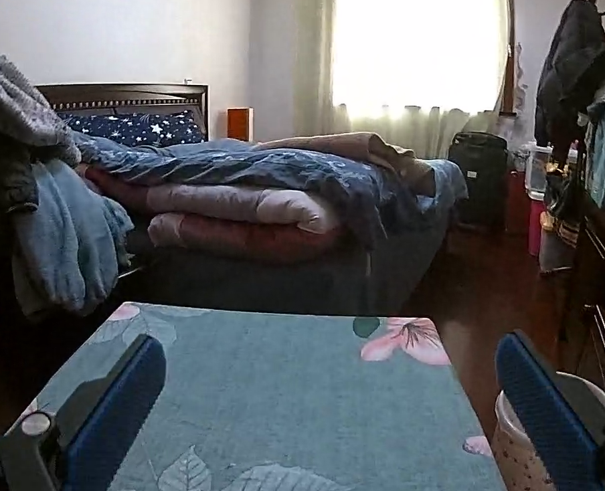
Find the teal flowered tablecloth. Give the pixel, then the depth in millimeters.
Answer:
[265, 411], 482 millimeters

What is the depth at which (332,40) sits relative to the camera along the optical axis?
3315 millimetres

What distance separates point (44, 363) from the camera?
0.982 m

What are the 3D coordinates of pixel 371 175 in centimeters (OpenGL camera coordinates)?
(16.2, 16.3, -94.4)

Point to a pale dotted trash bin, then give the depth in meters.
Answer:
(523, 464), 0.500 meters

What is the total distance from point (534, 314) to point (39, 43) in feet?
10.268

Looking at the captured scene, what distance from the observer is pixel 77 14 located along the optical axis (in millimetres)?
2071

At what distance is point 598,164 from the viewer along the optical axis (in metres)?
1.061

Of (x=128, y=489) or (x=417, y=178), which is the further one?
(x=417, y=178)

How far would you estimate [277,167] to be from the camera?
38.23 inches

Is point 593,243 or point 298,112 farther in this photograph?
point 298,112

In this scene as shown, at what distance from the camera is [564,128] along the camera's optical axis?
1.511m

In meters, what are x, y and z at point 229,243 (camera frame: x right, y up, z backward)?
(-0.178, 0.005, -0.998)

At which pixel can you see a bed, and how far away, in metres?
[278, 203], 0.923 metres

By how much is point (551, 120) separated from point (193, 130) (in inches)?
92.05

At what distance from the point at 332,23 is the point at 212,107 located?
1304 mm

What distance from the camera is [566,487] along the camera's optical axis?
0.067 metres

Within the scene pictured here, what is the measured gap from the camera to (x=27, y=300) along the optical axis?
2.628 feet

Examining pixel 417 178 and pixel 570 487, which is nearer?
pixel 570 487

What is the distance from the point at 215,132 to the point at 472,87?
224.9 centimetres
